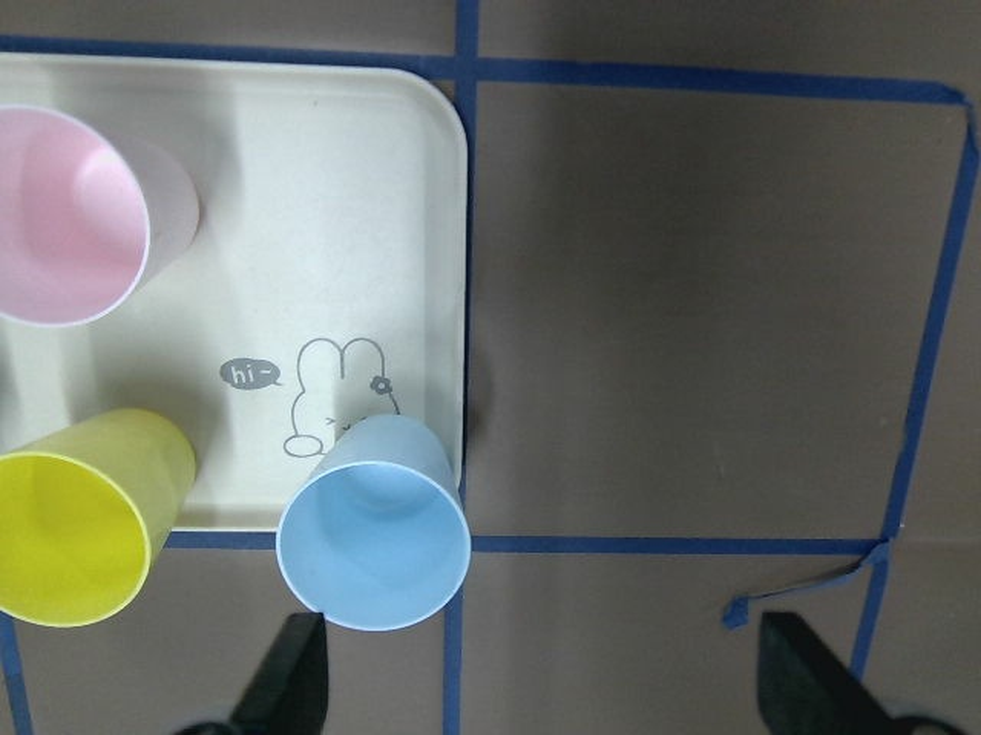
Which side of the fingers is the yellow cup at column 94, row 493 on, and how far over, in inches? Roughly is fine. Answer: 8 inches left
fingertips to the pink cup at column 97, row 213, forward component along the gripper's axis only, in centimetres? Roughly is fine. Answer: around 16 centimetres
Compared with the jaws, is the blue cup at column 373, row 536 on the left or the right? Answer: left
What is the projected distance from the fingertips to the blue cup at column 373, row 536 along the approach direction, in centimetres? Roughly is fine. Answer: around 18 centimetres
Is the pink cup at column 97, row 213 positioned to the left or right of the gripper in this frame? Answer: left
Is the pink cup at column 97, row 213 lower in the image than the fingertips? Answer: no
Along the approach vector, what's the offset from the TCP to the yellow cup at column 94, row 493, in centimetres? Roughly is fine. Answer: around 17 centimetres
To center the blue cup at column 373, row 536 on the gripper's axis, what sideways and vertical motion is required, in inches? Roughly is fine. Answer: 3 inches left, 2 inches down
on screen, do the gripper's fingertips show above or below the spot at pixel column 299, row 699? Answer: above
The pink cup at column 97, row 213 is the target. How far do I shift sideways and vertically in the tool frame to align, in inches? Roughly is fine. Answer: 7 inches left, 4 inches up
